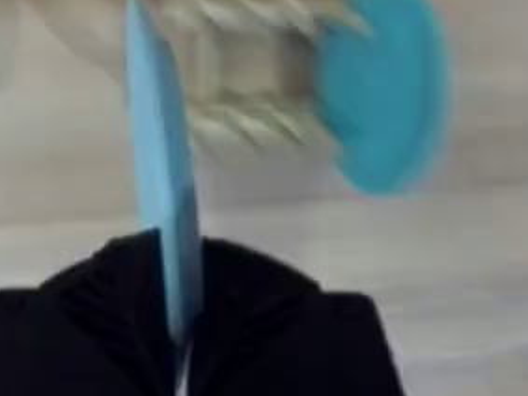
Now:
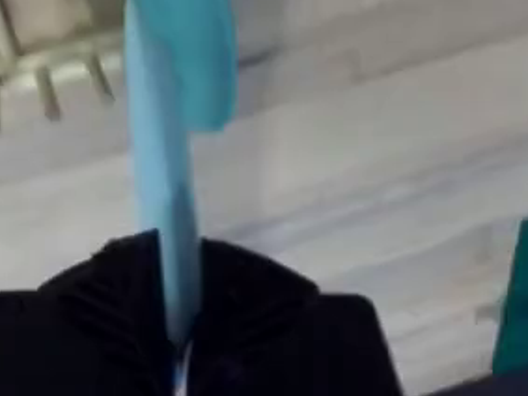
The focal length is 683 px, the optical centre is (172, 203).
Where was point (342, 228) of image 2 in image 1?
[423, 318]
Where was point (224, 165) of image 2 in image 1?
[341, 236]
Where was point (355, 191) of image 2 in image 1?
[442, 285]
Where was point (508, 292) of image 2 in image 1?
out of view
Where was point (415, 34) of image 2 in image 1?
[522, 158]
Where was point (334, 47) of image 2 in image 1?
[456, 154]
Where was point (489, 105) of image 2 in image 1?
out of view
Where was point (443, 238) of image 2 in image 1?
[505, 347]
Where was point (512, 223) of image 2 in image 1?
out of view
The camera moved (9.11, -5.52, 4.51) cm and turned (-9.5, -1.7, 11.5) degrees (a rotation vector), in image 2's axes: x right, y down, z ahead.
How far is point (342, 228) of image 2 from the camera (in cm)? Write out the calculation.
Same point in image 1: (423, 318)
Lens distortion: small
With the camera's turn undone = (423, 318) rotated by (9.5, 1.7, -11.5) degrees = (451, 151)
Disparity in x = 451 - 342 = 109 px
Pixels from centre = 451 - 172 = 279 px
Depth = (focal length * move right - pixels from centre * move ahead) / disparity = (683 * 9.11 - 279 * 4.51) / 109 = (6222.13 - 1258.29) / 109 = 4963.84 / 109 = 45.5 cm
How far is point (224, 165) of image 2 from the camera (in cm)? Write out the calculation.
Same point in image 1: (341, 236)
Lens distortion: small
With the camera's turn undone = (341, 236) rotated by (9.5, 1.7, -11.5) degrees = (356, 86)
Disparity in x = 356 - 224 = 132 px
Pixels from centre = 356 - 172 = 184 px
Depth = (focal length * move right - pixels from centre * move ahead) / disparity = (683 * 9.11 - 184 * 4.51) / 132 = (6222.13 - 829.84) / 132 = 5392.29 / 132 = 40.9 cm
